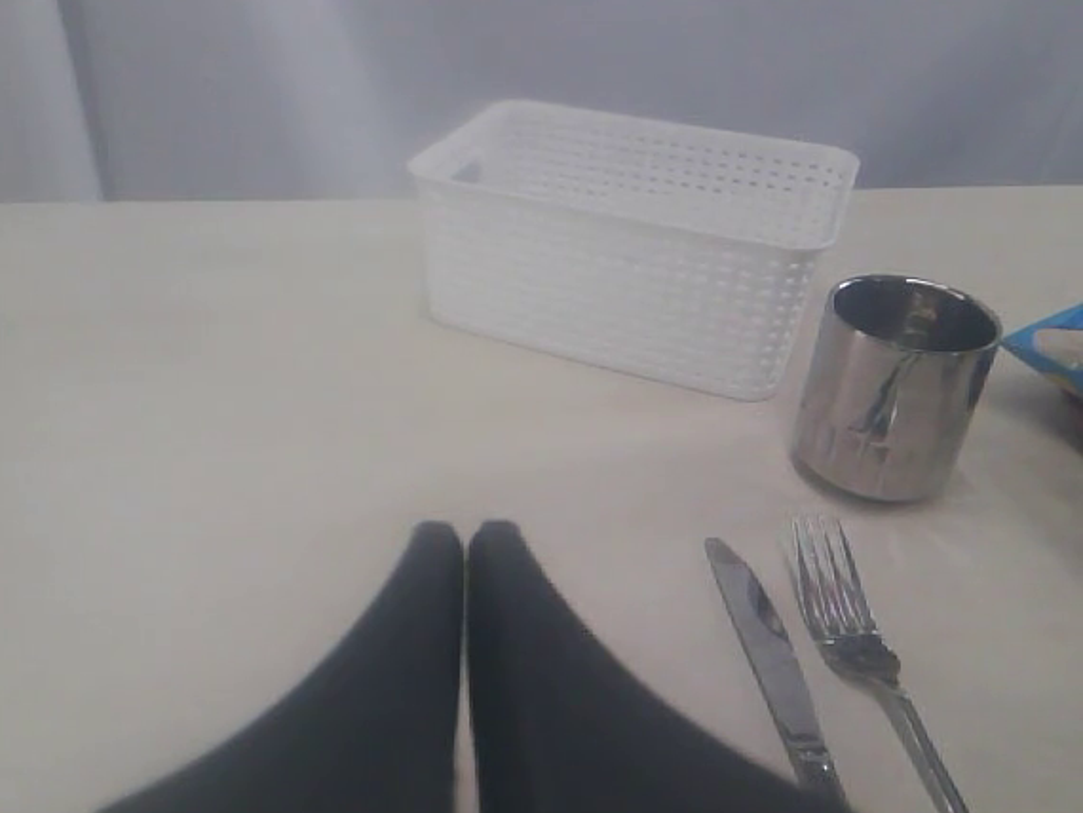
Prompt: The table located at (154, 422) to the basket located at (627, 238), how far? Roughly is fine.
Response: 25 cm

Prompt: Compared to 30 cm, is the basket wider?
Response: Nope

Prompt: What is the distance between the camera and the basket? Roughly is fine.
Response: 45 cm

